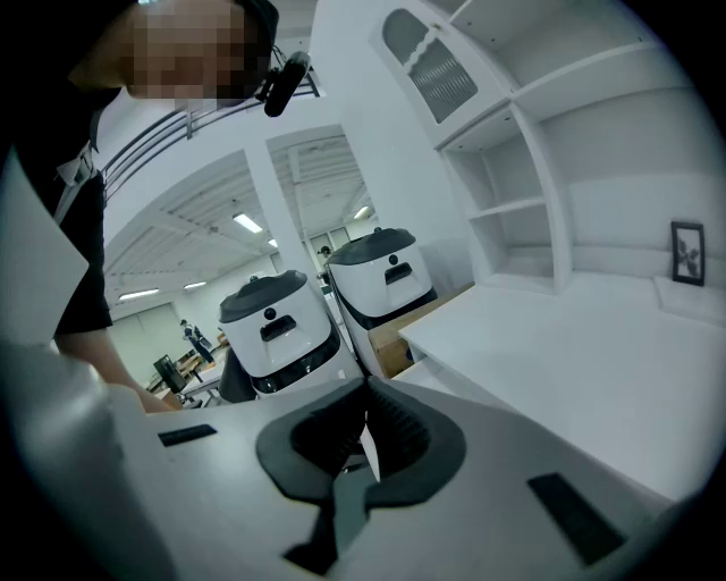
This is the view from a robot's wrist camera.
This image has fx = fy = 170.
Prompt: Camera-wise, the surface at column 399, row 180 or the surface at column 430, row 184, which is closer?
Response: The surface at column 430, row 184.

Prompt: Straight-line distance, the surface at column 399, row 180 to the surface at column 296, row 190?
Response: 2483 mm.

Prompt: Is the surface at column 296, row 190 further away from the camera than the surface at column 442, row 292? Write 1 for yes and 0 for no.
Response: 1

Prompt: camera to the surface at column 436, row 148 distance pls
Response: 453 mm.

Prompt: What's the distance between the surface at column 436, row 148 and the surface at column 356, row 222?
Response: 4034 mm.

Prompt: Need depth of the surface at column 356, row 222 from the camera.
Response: 4209 mm.

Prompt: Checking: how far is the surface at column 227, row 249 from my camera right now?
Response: 3429 mm.

